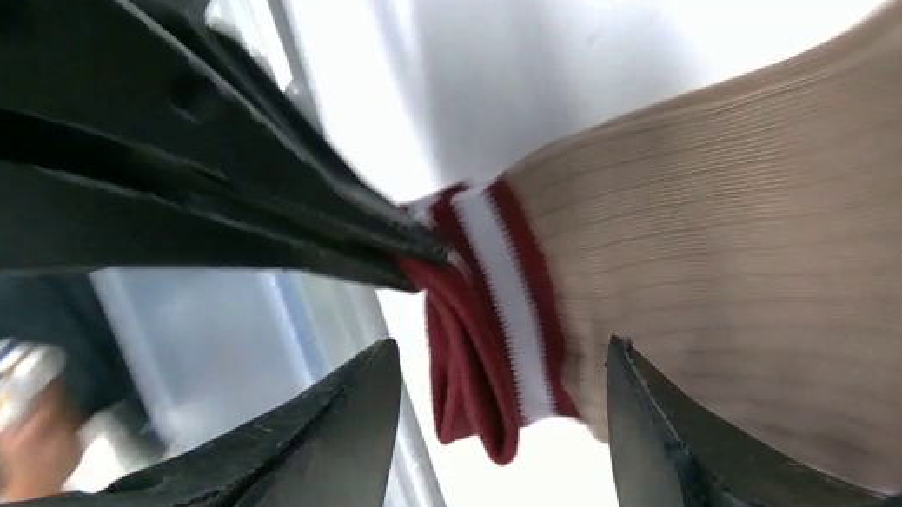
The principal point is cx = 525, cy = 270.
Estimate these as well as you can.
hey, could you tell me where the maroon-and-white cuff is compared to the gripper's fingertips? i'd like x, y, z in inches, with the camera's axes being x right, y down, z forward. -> (-0.1, -0.2, 1.2)
